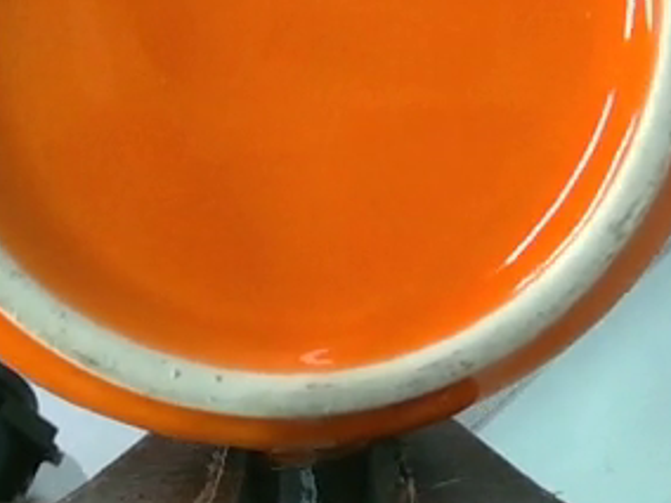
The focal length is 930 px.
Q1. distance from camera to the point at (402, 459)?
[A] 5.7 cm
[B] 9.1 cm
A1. B

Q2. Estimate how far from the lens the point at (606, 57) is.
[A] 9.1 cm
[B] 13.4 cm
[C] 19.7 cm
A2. A

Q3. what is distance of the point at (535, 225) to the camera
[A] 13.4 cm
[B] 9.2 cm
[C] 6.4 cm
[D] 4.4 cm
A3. B

